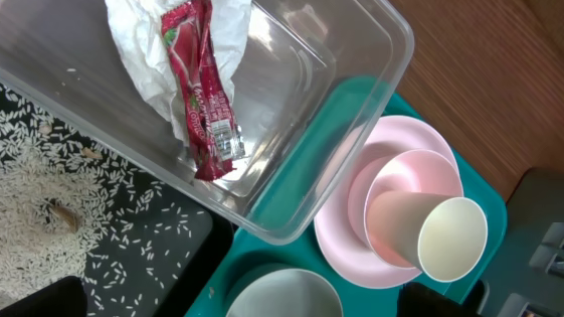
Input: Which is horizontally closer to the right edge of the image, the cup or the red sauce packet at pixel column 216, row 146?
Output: the cup
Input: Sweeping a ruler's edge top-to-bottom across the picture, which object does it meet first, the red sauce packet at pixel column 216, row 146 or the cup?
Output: the red sauce packet
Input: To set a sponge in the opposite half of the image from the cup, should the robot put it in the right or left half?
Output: left
